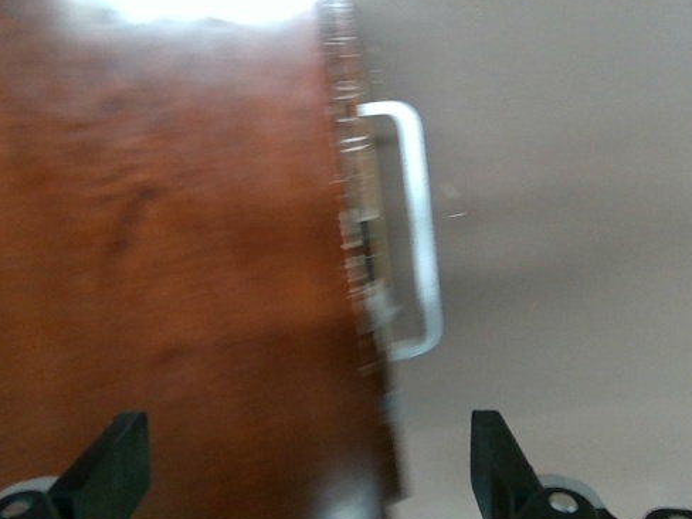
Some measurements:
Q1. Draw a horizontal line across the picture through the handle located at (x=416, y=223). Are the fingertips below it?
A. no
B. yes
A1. B

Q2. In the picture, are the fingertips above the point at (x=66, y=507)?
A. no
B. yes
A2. B

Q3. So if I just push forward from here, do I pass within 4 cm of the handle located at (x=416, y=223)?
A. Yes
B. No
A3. B

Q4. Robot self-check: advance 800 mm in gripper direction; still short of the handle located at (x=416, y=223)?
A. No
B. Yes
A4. A

